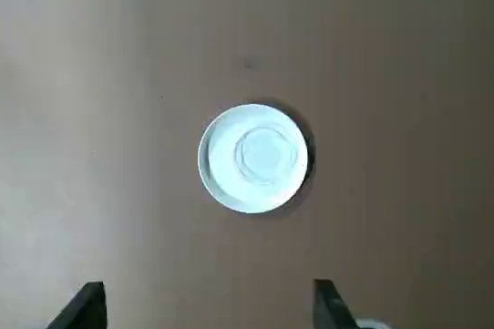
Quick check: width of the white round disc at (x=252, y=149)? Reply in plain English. Width-wise, the white round disc at (x=252, y=149) comes in at 7.3 inches.
